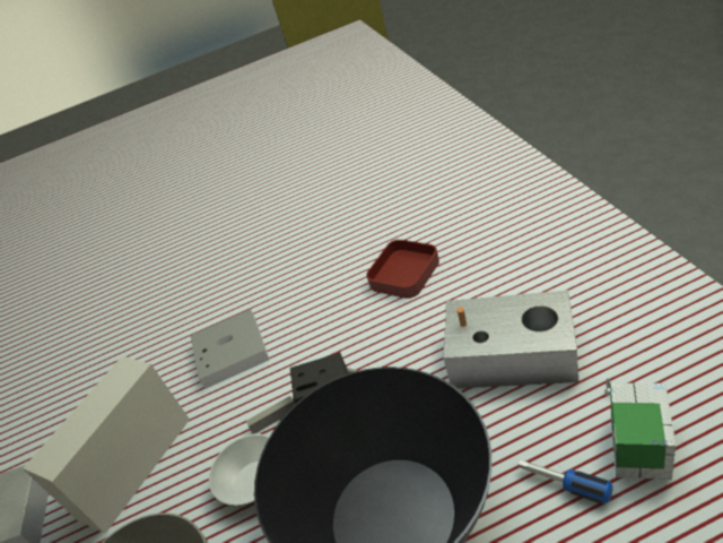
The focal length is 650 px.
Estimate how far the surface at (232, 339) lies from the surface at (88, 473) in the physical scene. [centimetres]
approximately 28.2 cm
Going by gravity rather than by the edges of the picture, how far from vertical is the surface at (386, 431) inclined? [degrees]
approximately 31°
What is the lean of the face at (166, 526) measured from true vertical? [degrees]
approximately 12°
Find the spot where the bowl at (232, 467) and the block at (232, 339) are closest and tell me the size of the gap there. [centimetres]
approximately 13.9 cm
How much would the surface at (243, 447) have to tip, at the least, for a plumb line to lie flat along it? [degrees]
approximately 38°
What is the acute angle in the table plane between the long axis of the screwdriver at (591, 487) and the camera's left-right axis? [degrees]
approximately 30°
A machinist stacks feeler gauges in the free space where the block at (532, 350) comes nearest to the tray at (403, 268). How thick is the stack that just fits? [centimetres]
approximately 9.7 cm
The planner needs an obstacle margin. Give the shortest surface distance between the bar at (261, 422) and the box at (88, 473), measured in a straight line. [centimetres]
approximately 10.1 cm
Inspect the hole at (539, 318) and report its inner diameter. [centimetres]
approximately 4.5 cm
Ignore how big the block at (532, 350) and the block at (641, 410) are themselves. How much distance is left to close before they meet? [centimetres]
approximately 6.1 cm
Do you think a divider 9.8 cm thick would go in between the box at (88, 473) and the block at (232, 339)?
no
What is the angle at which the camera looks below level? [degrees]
approximately 39°
